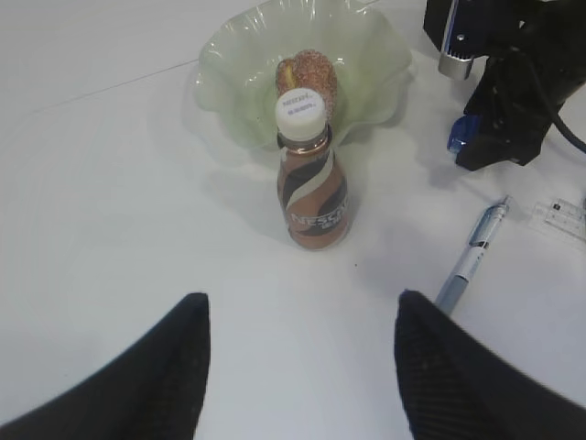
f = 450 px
Where does the bottle sit laterally compared with the fingertips?
Answer: Right 1.0 cm.
How much do the fingers need to go left or right to get in line with the blue pen?
A: left 16.2 cm
B: right 16.2 cm
Answer: B
Need depth of the bottle from the camera.
A: 69.8 cm
B: 32.4 cm
Answer: B
